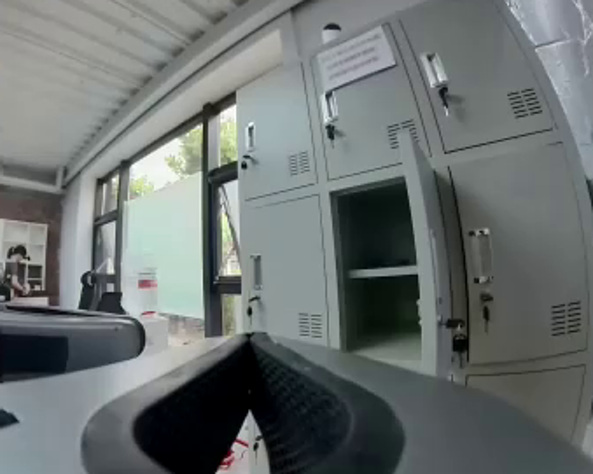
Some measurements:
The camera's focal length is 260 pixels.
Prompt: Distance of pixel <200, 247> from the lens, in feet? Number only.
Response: 6.7

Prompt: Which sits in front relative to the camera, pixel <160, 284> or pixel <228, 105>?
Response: pixel <228, 105>

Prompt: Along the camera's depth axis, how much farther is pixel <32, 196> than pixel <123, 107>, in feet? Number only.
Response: 2.4

